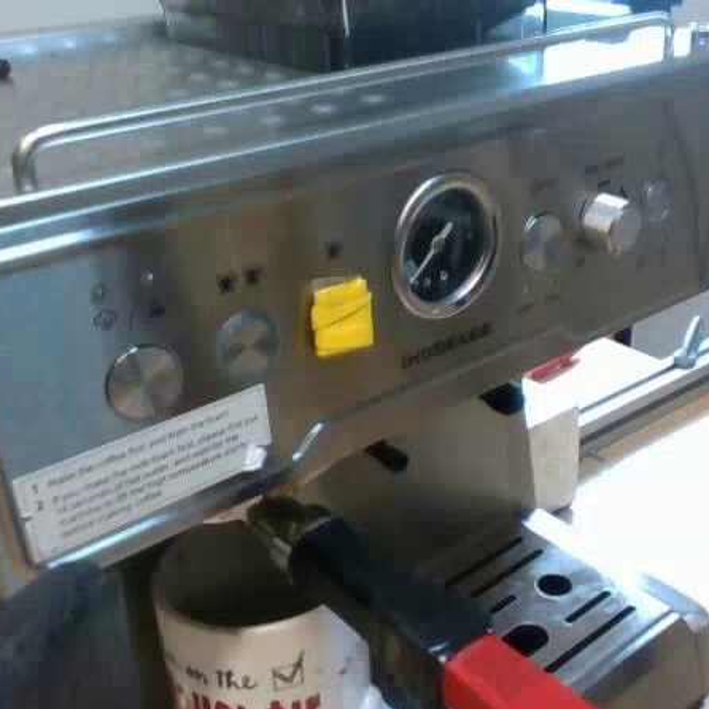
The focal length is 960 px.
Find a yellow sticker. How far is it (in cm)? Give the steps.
Location: (340, 317)
Endpoints: (337, 283), (348, 350)
Span in the image = sqrt((348 - 337)**2 + (350 - 283)**2) = 68 px
Real span ~ 2.0 cm
Distance = focal length * real span / span in the image = 960 * 2.0 / 68 = 28.2 cm
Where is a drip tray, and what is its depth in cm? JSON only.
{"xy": [611, 612], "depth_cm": 47.9}
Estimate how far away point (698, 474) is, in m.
0.69
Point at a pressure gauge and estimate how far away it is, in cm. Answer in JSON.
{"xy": [447, 244], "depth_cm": 29.8}
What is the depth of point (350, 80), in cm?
26.7
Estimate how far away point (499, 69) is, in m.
0.30
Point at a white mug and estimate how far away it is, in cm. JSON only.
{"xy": [237, 685], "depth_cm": 35.0}
